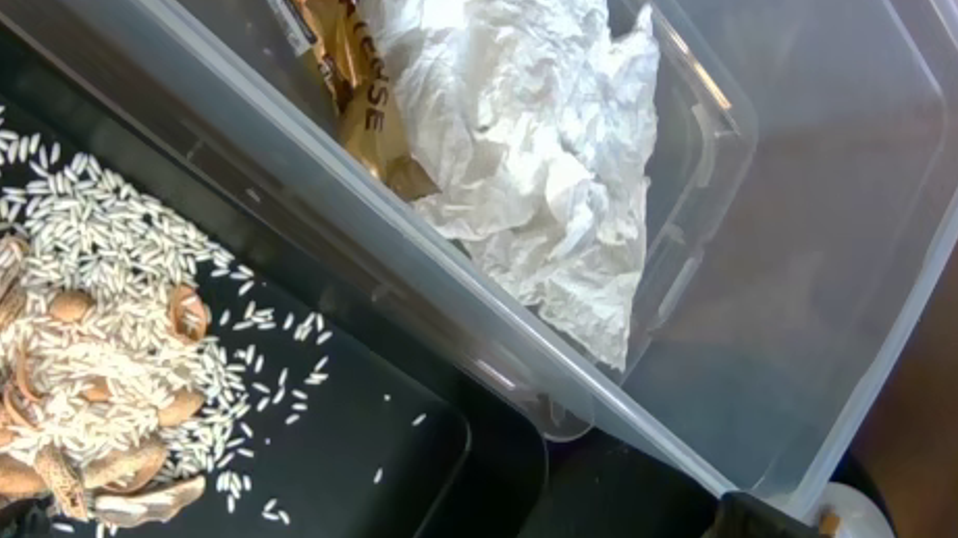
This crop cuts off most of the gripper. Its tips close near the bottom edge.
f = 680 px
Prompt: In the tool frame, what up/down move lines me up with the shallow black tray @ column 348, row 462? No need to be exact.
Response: down 4 inches

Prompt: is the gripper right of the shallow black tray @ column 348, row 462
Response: yes

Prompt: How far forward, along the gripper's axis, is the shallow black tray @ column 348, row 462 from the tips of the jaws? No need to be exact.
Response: 5 inches

